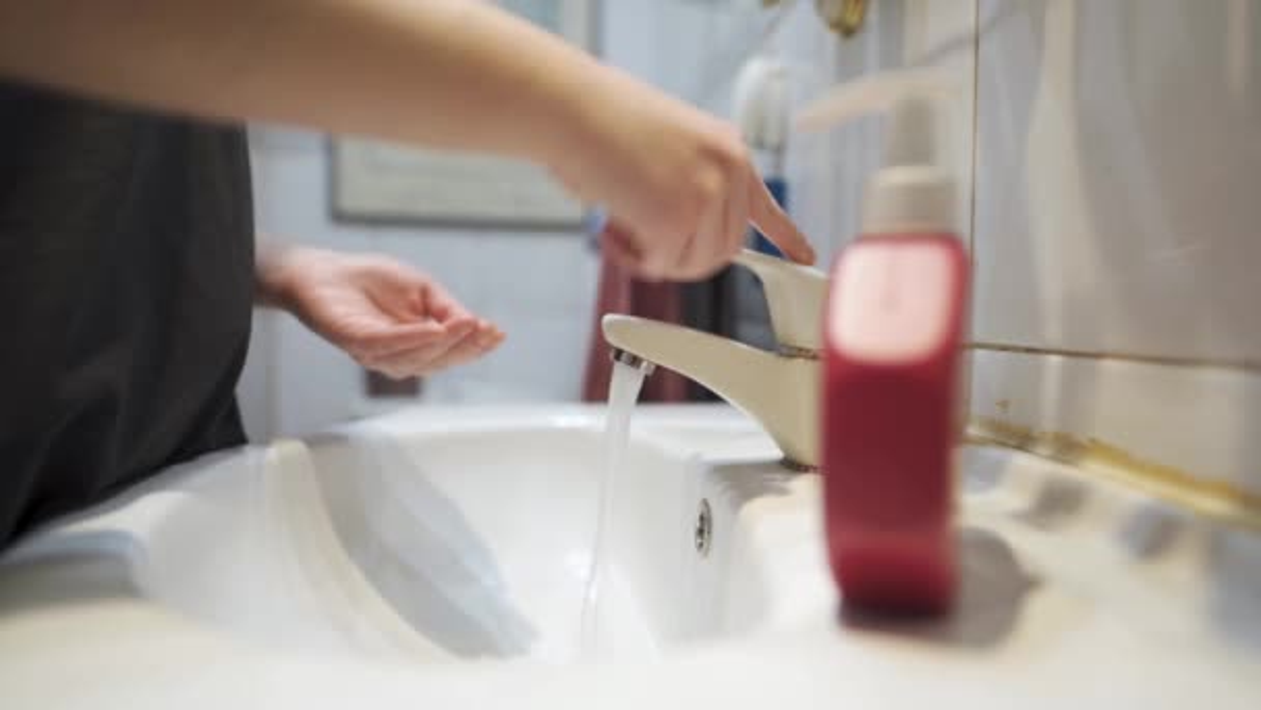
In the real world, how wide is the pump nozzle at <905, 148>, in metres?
Maybe 0.040 meters.
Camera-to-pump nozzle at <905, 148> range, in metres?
About 0.288 meters.
